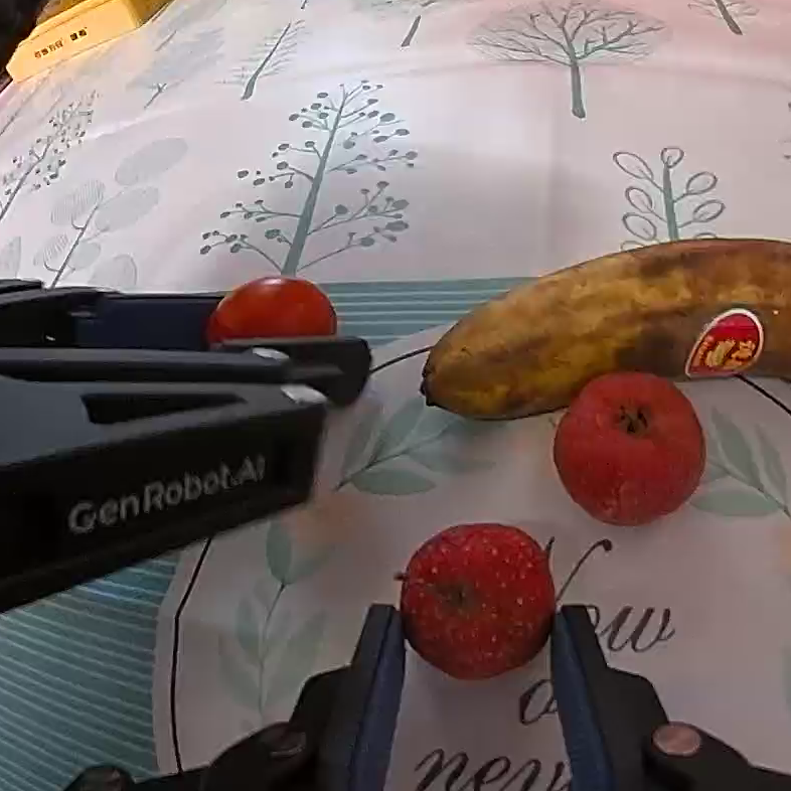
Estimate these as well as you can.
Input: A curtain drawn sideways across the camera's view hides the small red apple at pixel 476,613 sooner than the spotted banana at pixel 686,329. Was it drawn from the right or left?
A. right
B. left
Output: B
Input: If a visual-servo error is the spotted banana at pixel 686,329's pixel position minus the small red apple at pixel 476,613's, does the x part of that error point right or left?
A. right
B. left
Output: A
